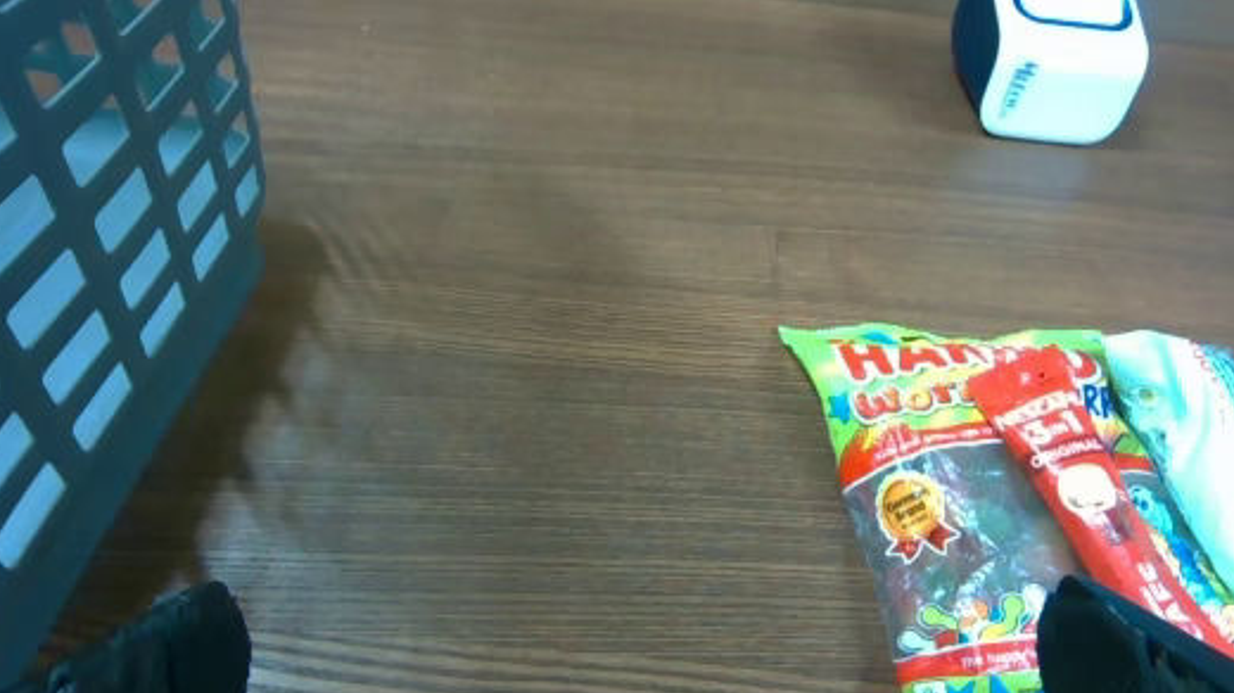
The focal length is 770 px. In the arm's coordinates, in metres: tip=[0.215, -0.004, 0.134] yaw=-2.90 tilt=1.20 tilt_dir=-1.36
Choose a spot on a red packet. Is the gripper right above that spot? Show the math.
Red packet: pixel (1028, 397)
Where the gripper would land: below the picture
Offset right in the picture ≈ 0.147 m
Offset up in the picture ≈ 0.135 m
Picture right, in the arm's axes = (cos(yaw), sin(yaw)) = (cos(-2.90), sin(-2.90)) = (-0.971, -0.239)
Picture up, in the arm's axes = (-sin(yaw), cos(yaw)) = (0.239, -0.971)
Move = offset right × picture right + offset up × picture up = 0.147 × (-0.971, -0.239) + 0.135 × (0.239, -0.971) = (-0.110, -0.166) m
Target = tip + move = (0.215, -0.004) + (-0.110, -0.166) = (0.105, -0.170) m
Distance to move = √((-0.110)² + (-0.166)²) = 0.199 m
Lined up (within 0.02 m)? 0.199 ≥ 0.02, so no
